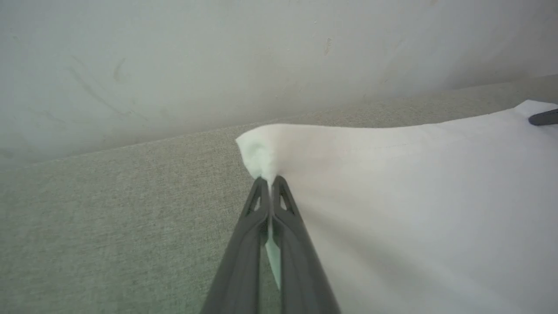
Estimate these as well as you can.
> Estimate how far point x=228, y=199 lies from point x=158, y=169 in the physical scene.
6.1 cm
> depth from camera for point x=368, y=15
23.1 cm
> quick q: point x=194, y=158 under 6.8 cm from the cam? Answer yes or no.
no
